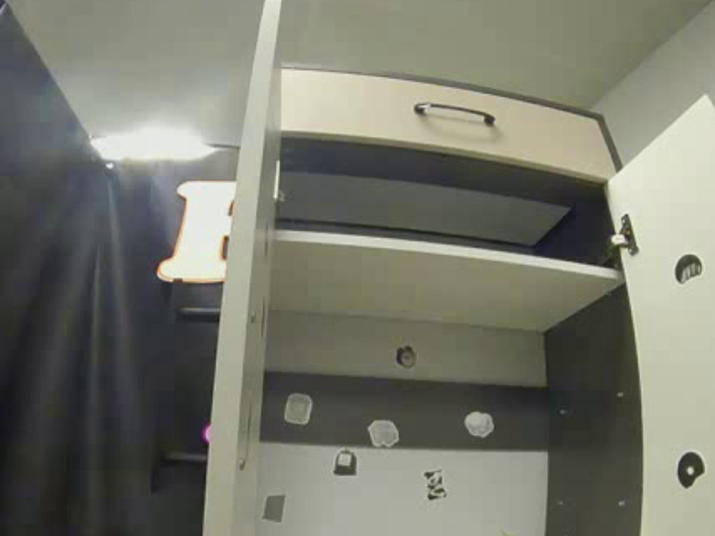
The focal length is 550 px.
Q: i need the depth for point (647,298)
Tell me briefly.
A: Looks like 58.7 centimeters.
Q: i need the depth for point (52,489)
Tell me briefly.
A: Looks like 76.5 centimeters.
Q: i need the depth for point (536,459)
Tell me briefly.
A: Looks like 75.7 centimeters.
